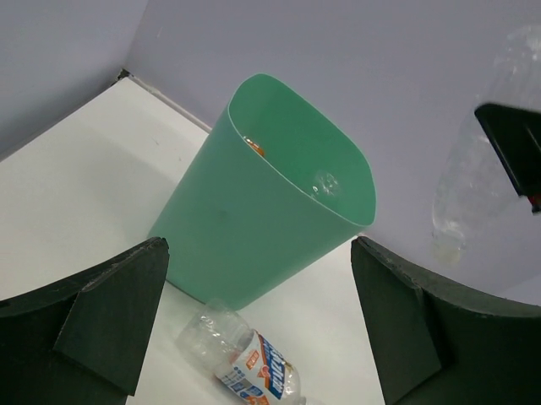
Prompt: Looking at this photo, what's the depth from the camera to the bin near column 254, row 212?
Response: ~33.4 centimeters

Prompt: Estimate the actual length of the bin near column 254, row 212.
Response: ~30.3 centimeters

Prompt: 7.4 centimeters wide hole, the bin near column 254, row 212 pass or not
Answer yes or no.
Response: No

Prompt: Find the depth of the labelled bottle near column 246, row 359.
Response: ~39.2 centimeters

